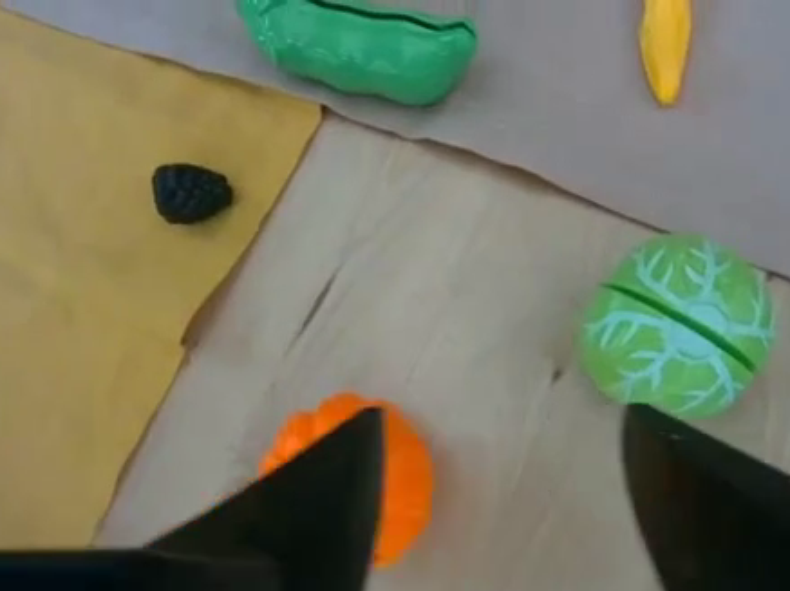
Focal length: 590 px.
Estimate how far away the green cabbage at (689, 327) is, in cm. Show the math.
True size ≈ 4.7 cm
Opposite edges: (591, 301), (769, 349)
Size in the image = sqrt((769 - 591)^2 + (349 - 301)^2) = 184 px
Distance = focal length * true size / size in the image = 590 * 4.7 / 184 = 15.1 cm
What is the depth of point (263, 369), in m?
0.208
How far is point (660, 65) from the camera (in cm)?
19.9
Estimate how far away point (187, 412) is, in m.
0.210
